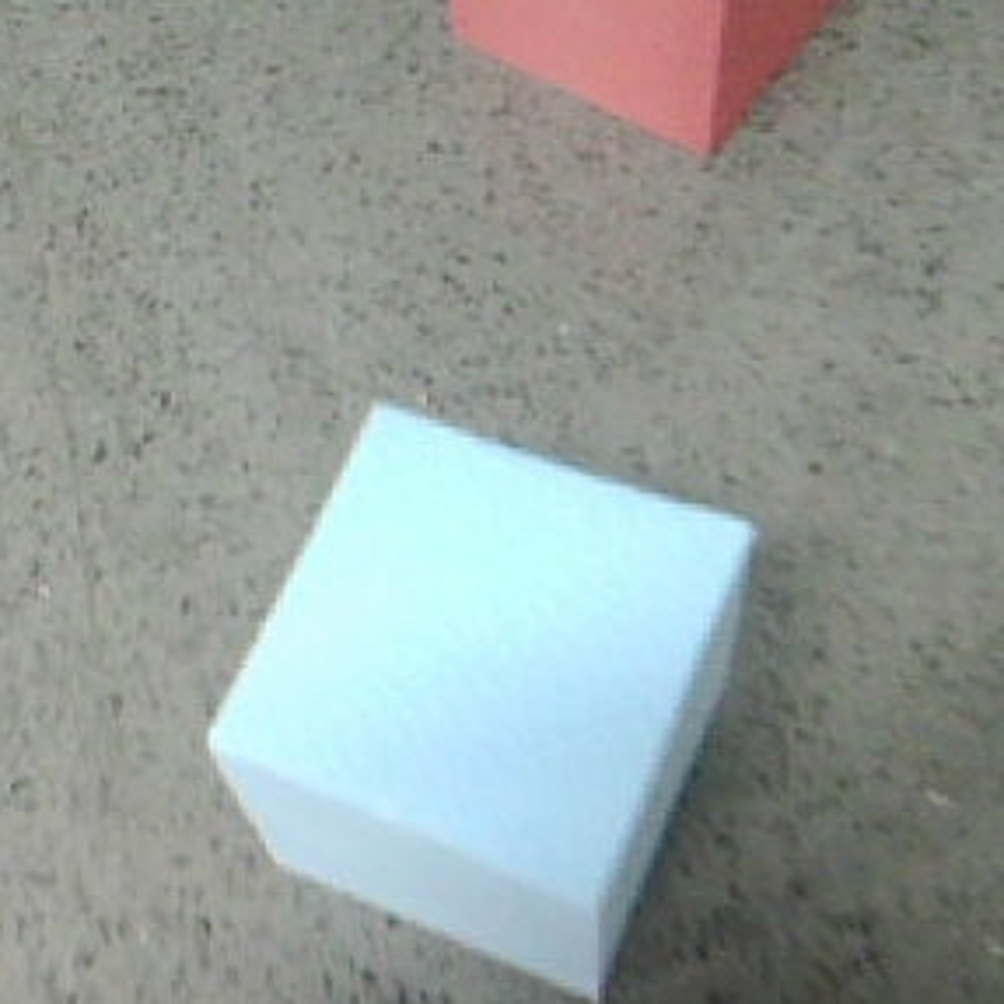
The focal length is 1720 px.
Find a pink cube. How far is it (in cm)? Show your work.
Pixel: (669, 19)
Opposite edges: (460, 34), (806, 34)
Span in the image = 806 − 460 = 346 px
True span ≈ 6.8 cm
Depth = focal length × true span ÷ span in the image = 1720 × 6.8 ÷ 346 = 33.8 cm
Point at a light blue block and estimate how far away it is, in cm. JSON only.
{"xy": [460, 729], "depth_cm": 23.9}
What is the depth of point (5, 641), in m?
0.32
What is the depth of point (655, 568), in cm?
24.3
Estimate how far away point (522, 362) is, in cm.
32.7
